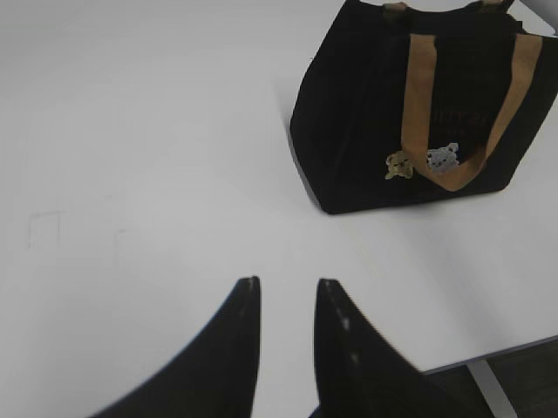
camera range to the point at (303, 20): 72 centimeters
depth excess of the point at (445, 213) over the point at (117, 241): 6 centimeters
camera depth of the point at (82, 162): 46 centimeters
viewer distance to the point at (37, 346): 33 centimeters
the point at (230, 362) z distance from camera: 8 centimeters
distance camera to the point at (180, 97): 55 centimeters
